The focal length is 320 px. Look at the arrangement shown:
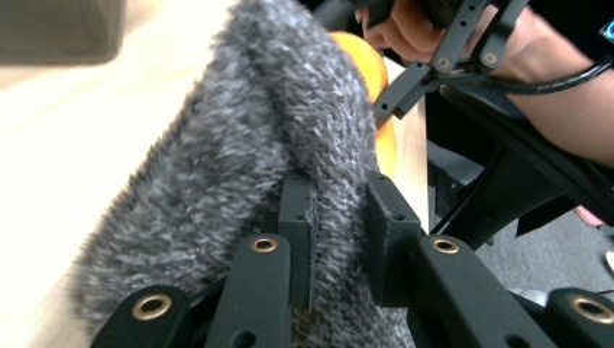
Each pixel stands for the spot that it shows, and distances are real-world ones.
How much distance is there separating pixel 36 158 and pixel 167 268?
143 mm

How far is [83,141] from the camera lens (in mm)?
192

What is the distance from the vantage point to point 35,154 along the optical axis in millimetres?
176

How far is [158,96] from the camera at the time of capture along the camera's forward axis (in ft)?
0.78

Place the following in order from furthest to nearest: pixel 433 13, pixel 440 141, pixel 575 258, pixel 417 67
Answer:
pixel 575 258 → pixel 440 141 → pixel 433 13 → pixel 417 67

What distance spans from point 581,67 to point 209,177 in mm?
326

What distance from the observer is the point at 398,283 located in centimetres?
7.5

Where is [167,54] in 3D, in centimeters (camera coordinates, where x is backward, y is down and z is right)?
(-27.3, -10.5, -12.2)

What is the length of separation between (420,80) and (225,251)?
0.12 meters

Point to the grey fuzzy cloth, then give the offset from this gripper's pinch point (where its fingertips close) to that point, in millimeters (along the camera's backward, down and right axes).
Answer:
(239, 158), offset (23, -12, -29)

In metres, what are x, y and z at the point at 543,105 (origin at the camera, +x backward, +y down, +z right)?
(-0.316, -0.070, 0.240)

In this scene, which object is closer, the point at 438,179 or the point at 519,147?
the point at 519,147

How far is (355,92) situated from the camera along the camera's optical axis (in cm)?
9.1

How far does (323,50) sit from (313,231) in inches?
2.04

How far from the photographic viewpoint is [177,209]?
93mm

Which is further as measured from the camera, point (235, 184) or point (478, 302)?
point (235, 184)

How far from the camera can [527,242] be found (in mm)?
1570

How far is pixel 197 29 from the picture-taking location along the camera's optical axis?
1.028 feet
